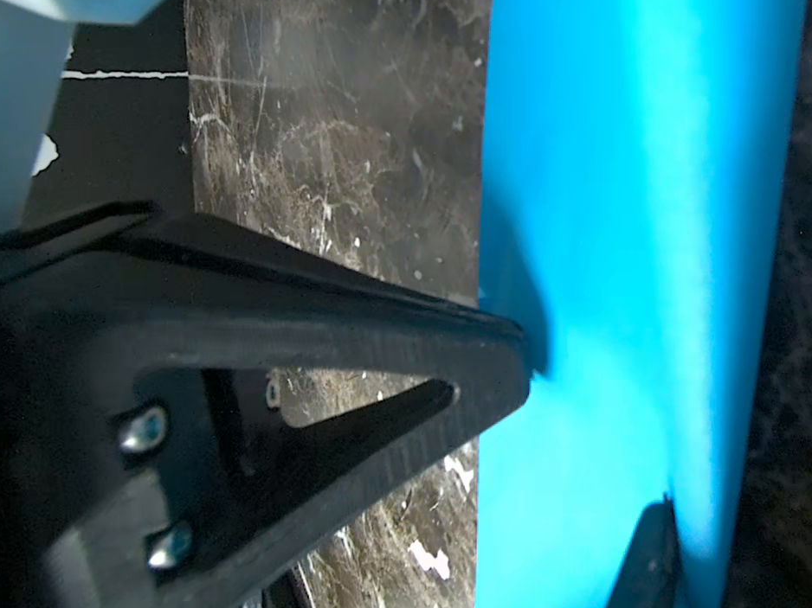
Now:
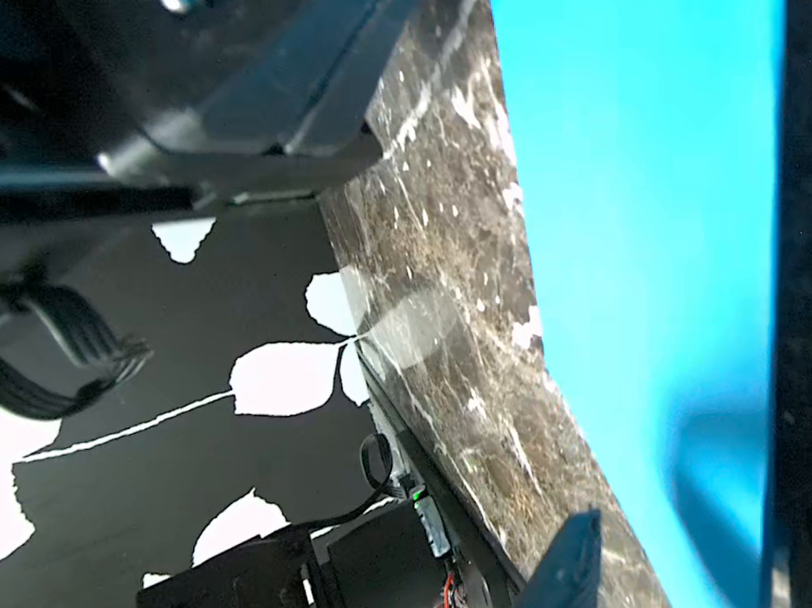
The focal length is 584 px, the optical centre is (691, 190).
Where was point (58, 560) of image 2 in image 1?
out of view
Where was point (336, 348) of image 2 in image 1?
hidden
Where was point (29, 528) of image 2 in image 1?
out of view
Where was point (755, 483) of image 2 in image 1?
out of view
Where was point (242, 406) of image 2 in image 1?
hidden
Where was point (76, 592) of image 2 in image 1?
out of view
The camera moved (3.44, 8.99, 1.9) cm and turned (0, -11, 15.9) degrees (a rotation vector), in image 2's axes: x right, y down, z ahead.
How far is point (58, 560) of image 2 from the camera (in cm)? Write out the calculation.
Match in image 1: out of view, so can't triangulate
Depth by eye ≈ 47.6 cm
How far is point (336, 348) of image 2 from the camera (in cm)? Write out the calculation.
Match in image 1: hidden, so can't triangulate
Depth by eye ≈ 59.7 cm
